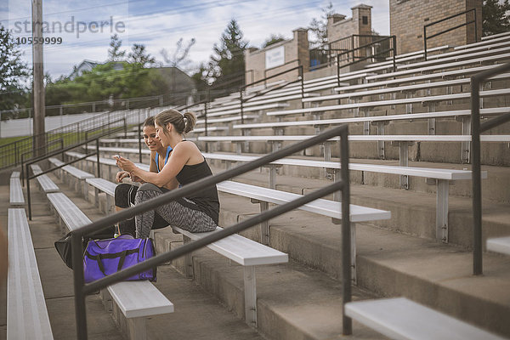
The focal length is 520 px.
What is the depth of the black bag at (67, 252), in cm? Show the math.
Endpoints: (64, 263), (113, 226)
Actual span ≈ 39.5 cm
Span in the image = sqrt((113 - 64)^2 + (263 - 226)^2) = 61 px
Distance = focal length * actual span / span in the image = 520 * 39.5 / 61 = 336.7 cm
